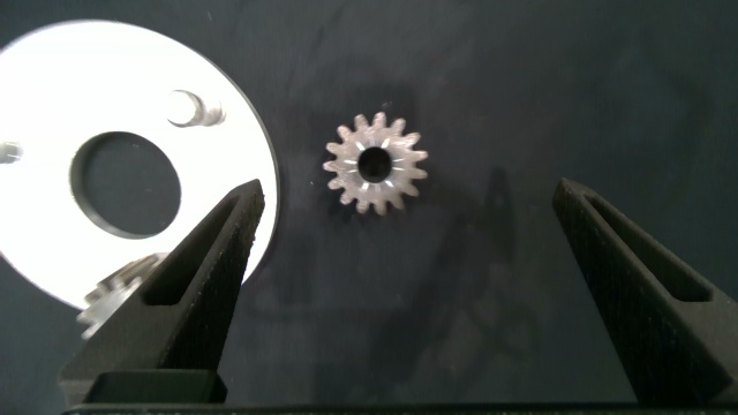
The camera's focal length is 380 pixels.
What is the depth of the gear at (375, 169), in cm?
15.9
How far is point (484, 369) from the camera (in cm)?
21.0
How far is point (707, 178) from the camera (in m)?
0.186
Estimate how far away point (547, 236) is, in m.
0.191
